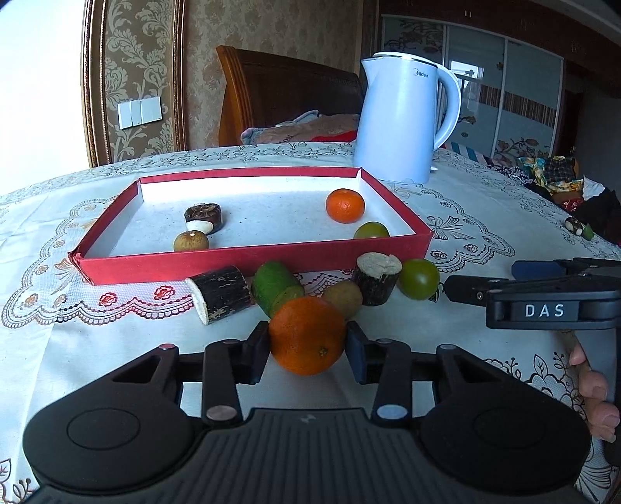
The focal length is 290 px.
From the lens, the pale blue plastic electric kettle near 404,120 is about 16.9in away.
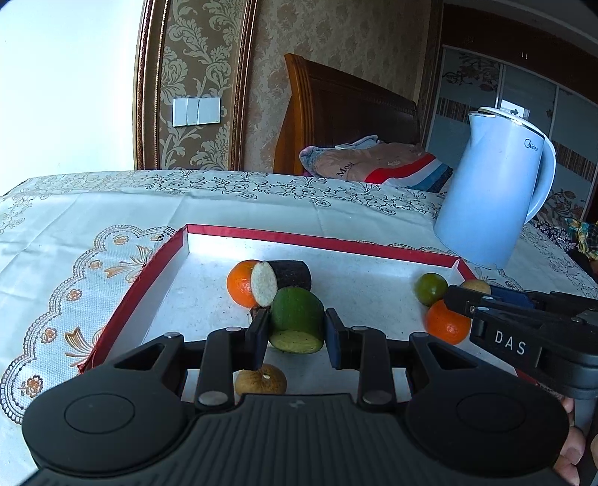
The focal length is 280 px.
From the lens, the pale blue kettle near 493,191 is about 12.6in away.
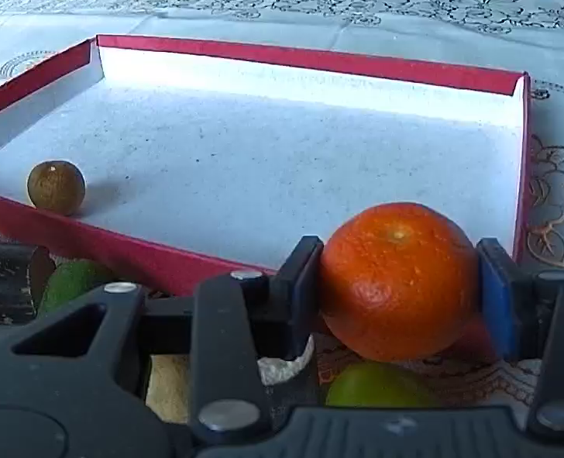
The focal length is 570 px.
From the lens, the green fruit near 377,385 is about 6.2in away.
